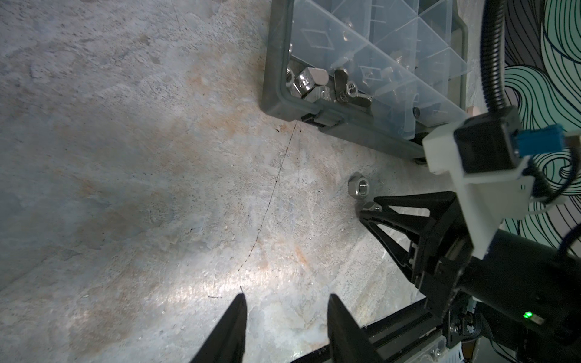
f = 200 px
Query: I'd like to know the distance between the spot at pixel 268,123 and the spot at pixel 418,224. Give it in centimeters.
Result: 16.0 centimeters
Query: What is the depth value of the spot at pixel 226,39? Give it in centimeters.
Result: 17.4 centimeters
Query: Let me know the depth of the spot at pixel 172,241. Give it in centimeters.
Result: 15.3 centimeters
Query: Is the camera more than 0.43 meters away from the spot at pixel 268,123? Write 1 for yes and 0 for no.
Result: 0
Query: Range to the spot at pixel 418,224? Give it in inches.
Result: 7.1 inches
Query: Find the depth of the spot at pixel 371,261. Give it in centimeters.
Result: 26.5 centimeters
